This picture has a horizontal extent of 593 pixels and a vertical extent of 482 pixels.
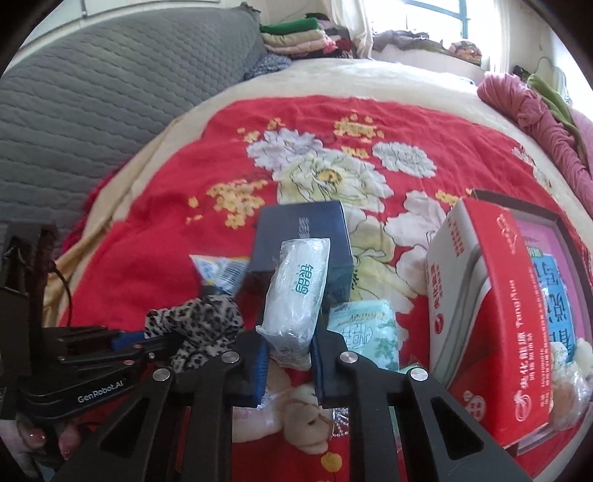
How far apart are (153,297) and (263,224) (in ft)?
0.49

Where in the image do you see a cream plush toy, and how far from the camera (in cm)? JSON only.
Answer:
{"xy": [297, 412], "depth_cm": 11.8}

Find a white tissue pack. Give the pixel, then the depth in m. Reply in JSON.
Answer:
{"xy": [297, 297], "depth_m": 0.093}

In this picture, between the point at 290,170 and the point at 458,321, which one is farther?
the point at 290,170

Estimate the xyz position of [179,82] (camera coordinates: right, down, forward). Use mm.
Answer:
(-432, -659, 617)

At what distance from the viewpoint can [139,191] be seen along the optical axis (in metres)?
0.36

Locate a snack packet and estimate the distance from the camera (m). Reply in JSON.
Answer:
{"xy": [219, 271], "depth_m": 0.202}

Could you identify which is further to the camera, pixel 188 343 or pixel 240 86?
pixel 240 86

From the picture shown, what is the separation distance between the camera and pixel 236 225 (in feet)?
0.87

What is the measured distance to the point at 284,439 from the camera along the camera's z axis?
0.407ft

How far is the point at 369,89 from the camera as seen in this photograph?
58.5cm

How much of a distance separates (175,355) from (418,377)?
15.7cm

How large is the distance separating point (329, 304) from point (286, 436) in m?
0.11

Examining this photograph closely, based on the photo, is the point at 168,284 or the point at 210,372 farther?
the point at 168,284

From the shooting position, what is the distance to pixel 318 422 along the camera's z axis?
0.11m

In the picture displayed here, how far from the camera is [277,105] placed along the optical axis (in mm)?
471

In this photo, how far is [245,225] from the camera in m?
0.27

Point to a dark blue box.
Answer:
(304, 234)

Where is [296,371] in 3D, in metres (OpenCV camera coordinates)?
(0.003, 0.085, 0.151)

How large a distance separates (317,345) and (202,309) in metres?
0.10

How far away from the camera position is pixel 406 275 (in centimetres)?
19.9
